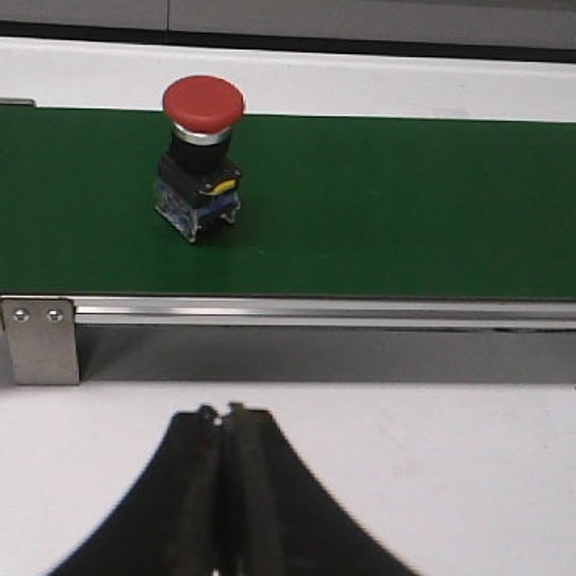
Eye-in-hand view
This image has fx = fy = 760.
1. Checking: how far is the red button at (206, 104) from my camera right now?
Roughly 34.7 centimetres.
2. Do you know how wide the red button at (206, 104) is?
Roughly 3.7 centimetres.
